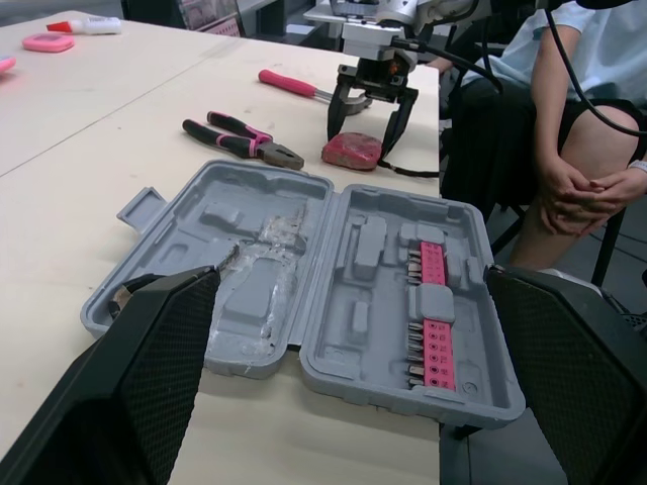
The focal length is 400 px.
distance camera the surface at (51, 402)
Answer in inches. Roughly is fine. 2 in
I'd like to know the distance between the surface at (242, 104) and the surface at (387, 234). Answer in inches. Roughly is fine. 13 in
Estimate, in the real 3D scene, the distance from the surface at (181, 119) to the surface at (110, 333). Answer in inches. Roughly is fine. 18 in
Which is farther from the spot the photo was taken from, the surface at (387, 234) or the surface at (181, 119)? The surface at (181, 119)
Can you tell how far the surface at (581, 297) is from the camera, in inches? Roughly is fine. 3 in
